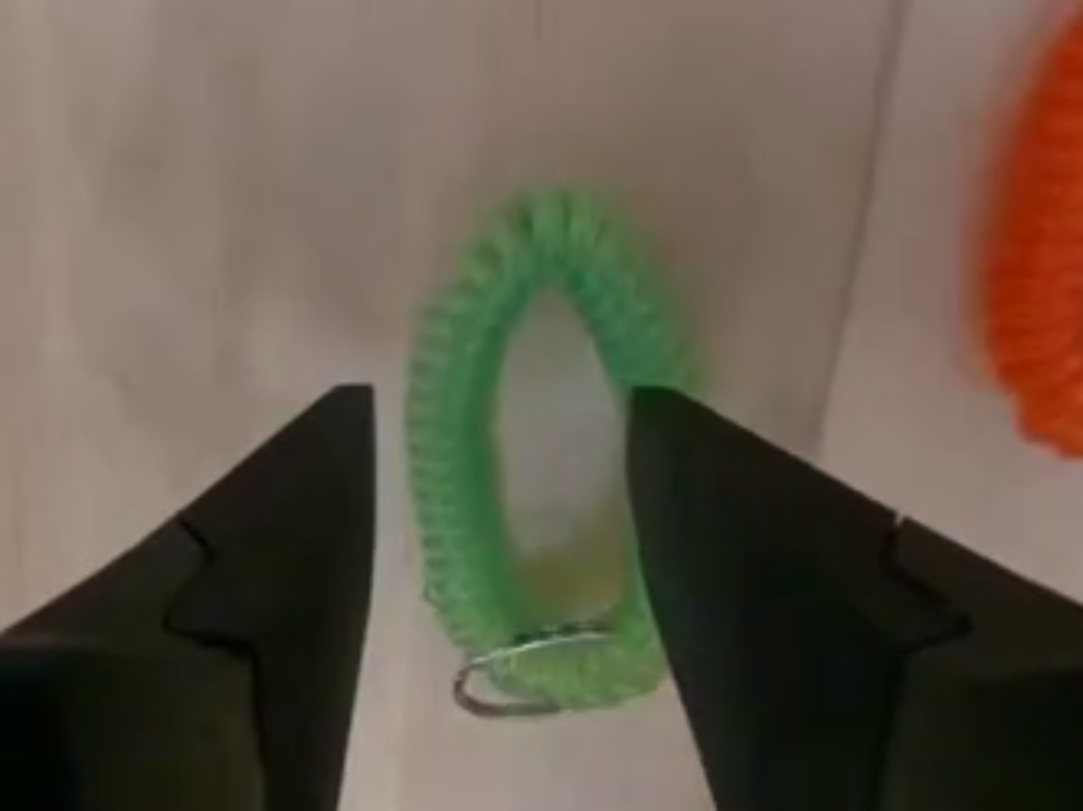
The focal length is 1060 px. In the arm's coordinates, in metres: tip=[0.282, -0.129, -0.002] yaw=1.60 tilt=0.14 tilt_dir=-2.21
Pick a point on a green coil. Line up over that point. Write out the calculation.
Green coil: at (557, 243)
Going straight down, the gripper lands at: (512, 394)
Error right in the picture: about 0.005 m
Error up in the picture: about 0.019 m
Picture right, in the arm's axes = (cos(yaw), sin(yaw)) = (cos(1.60), sin(1.60)) = (-0.029, 1.000)
Picture up, in the arm's axes = (-sin(yaw), cos(yaw)) = (-1.000, -0.029)
Move = error right * picture right + error up * picture up = 0.005 * (-0.029, 1.000) + 0.019 * (-1.000, -0.029) = (-0.019, 0.004) m
Target = tip + move = (0.282, -0.129) + (-0.019, 0.004) = (0.263, -0.125) m
Length of the move = sqrt((-0.019)^2 + 0.004^2) = 0.019 m
Lined up before the move (within 0.02 m)? 0.019 < 0.02, so yes
